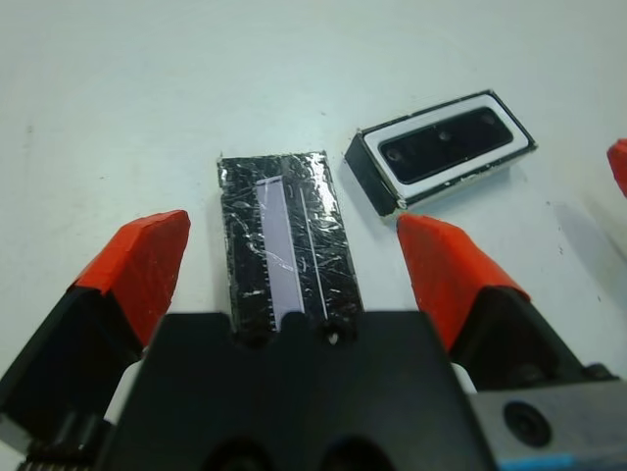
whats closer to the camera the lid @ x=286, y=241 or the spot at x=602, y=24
The lid @ x=286, y=241 is in front.
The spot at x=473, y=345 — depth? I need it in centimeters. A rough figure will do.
The spot at x=473, y=345 sits about 8 cm away.
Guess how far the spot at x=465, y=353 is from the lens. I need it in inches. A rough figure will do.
The spot at x=465, y=353 sits about 3 in away.
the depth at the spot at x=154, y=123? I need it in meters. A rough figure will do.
Approximately 0.17 m.
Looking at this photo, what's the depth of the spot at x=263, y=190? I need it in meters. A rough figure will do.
The camera is 0.14 m from the spot at x=263, y=190.
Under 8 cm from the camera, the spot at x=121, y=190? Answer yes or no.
no
